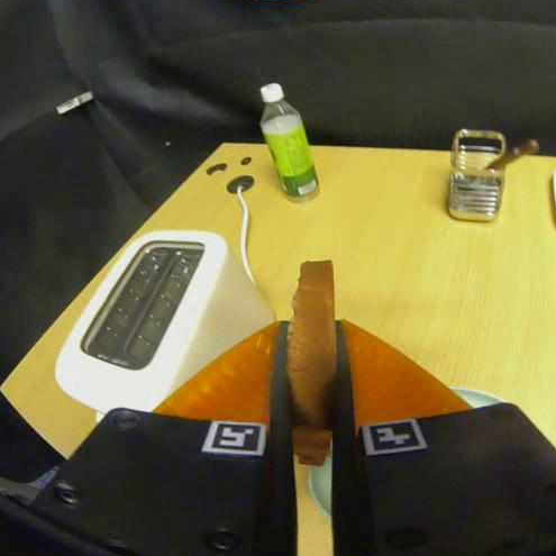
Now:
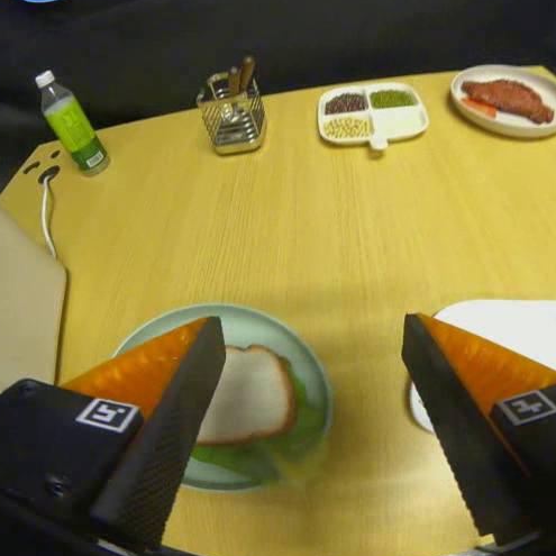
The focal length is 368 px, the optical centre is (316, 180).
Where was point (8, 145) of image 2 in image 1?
[188, 135]
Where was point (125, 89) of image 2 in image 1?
[339, 111]
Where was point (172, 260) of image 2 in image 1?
[401, 329]
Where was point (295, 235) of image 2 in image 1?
[531, 327]
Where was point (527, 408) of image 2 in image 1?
on the gripper
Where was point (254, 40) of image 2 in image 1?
[489, 91]
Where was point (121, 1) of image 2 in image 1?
[357, 18]
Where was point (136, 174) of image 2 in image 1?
[354, 215]
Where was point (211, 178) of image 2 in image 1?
[445, 243]
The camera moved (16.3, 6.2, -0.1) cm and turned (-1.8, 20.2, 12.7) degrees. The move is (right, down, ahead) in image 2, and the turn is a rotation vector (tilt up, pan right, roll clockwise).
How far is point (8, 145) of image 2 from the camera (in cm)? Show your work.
Match in image 1: (188, 135)
Lens distortion: too large to triangulate
Estimated depth ~ 74.2 cm
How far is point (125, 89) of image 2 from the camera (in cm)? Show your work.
Match in image 1: (339, 111)
Lens distortion: too large to triangulate
Estimated depth ~ 67.9 cm
